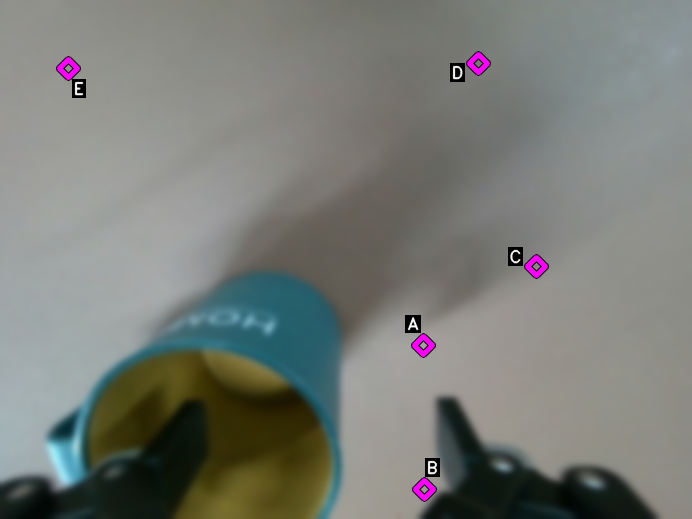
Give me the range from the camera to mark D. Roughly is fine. It's 7 inches away.
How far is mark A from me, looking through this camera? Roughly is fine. 8 inches.
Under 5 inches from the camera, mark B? No.
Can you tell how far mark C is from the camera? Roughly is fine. Roughly 8 inches.
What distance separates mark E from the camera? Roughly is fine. 7 inches from the camera.
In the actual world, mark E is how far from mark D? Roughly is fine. roughly 7 inches
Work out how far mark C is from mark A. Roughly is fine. It comes to 3 inches.
